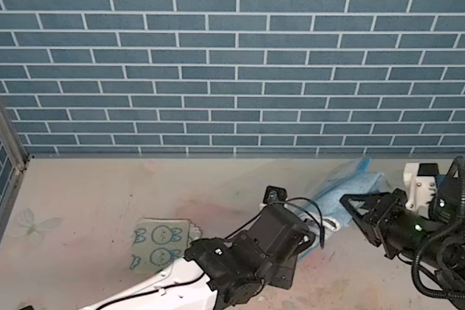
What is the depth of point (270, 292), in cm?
98.3
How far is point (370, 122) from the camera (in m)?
1.20
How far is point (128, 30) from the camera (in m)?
1.00
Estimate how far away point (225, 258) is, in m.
0.58
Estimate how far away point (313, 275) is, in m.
1.02
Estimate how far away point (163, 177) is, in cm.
121.1
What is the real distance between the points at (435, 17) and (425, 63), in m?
0.11
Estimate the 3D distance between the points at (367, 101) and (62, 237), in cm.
76.9
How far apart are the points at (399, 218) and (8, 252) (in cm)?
82.3
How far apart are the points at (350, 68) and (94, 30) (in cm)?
55.2
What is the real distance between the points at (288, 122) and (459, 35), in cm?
41.1
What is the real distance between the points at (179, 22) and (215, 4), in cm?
8.6
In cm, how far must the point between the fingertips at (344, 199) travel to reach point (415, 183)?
10.9
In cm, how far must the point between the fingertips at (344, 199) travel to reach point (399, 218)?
11.3
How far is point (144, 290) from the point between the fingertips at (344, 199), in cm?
37.9
